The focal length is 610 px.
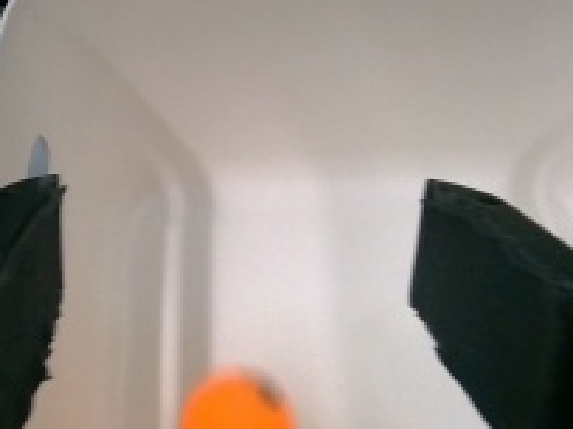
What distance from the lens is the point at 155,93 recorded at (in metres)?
0.259

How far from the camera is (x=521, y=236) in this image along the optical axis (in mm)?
86

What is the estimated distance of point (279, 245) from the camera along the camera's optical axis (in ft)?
1.017

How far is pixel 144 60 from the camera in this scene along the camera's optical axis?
0.241m

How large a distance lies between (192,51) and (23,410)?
0.622 feet

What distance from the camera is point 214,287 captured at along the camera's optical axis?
0.972 feet

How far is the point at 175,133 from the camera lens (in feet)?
0.936

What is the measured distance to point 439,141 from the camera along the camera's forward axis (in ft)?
1.038

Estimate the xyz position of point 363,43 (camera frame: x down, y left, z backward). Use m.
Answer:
(-0.070, -0.031, -0.253)

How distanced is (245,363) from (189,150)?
10.4 centimetres

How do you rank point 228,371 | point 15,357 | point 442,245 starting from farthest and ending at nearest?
point 228,371 > point 442,245 > point 15,357

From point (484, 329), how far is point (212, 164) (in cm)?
23.2

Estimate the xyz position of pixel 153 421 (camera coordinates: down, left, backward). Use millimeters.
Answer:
(90, 58, -265)

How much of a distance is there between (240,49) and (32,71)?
88 millimetres

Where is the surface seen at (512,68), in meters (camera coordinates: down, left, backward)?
(-0.063, -0.095, -0.278)

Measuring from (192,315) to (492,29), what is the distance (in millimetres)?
178

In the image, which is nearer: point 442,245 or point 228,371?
point 442,245

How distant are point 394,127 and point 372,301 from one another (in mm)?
83

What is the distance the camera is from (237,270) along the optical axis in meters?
0.302

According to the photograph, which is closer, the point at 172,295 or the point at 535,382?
the point at 535,382

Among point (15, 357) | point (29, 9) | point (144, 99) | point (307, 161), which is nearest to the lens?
point (15, 357)

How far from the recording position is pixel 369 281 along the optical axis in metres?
0.306

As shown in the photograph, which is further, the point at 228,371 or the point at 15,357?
the point at 228,371
